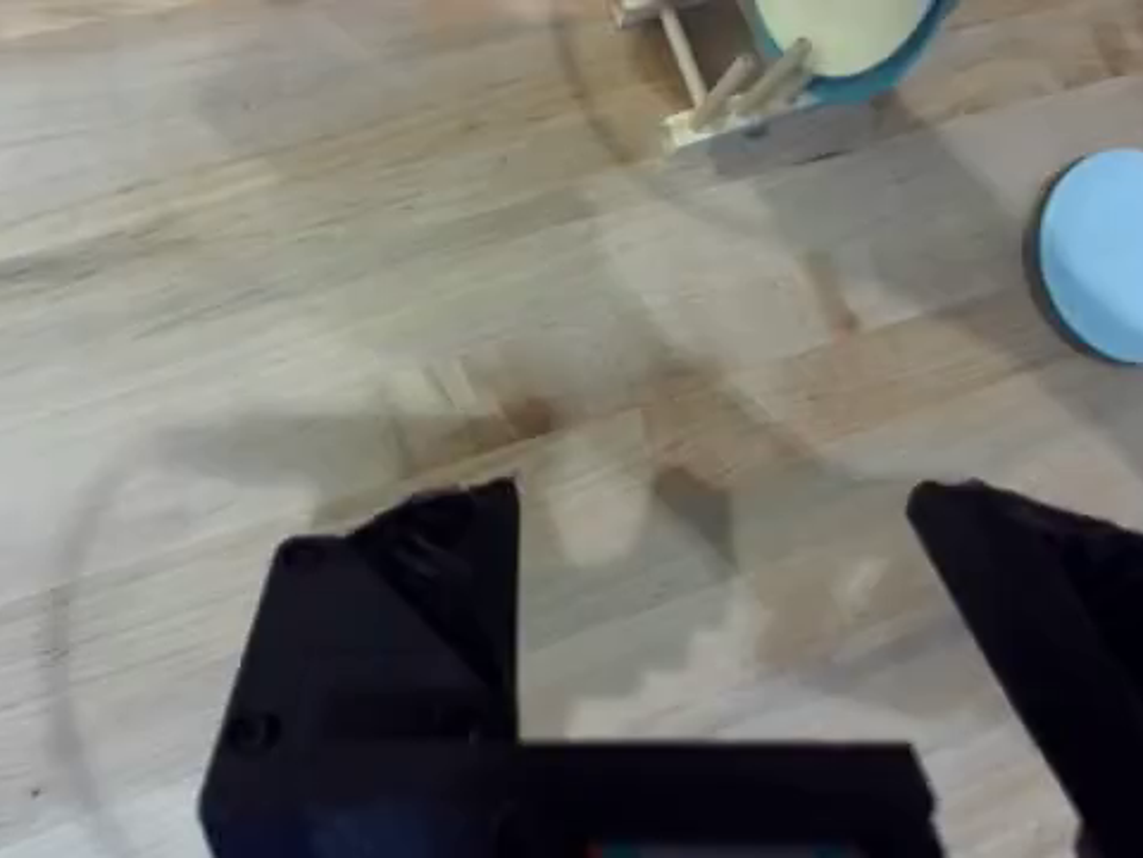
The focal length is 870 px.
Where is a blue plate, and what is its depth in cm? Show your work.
Pixel: (1132, 251)
Endpoints: (1132, 151), (1132, 363)
Apparent size = 363 - 151 = 212 px
Physical size ≈ 11.4 cm
Depth = focal length × physical size / apparent size = 870 × 11.4 / 212 = 46.8 cm
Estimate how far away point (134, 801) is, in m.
0.355
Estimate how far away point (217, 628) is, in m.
0.366
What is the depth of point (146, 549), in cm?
36.3
